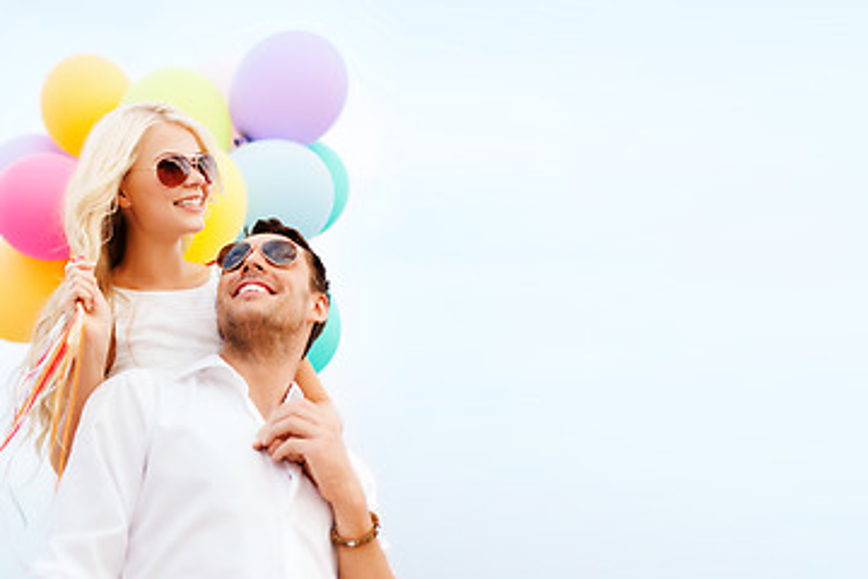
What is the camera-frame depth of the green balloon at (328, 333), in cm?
345.9
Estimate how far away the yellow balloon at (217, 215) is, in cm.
277.1
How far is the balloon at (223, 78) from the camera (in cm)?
372.7
